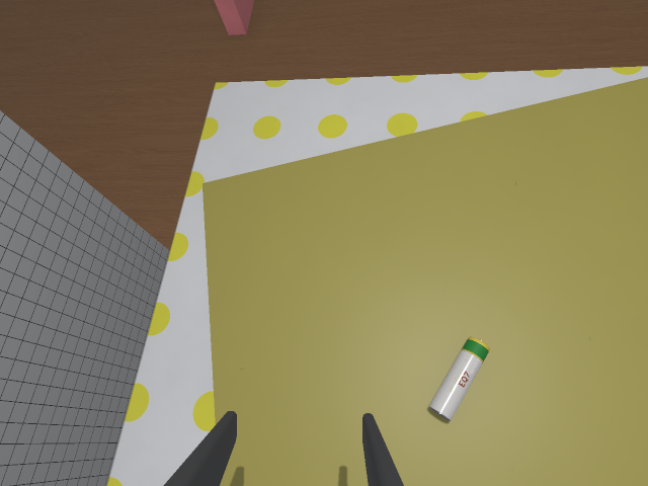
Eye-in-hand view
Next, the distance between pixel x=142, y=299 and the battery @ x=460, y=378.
68.4 cm
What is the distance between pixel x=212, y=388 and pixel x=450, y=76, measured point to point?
31.4 cm
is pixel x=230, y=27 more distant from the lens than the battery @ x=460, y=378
Yes
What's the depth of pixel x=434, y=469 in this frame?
25.1 cm
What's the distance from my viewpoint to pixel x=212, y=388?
29.3 cm
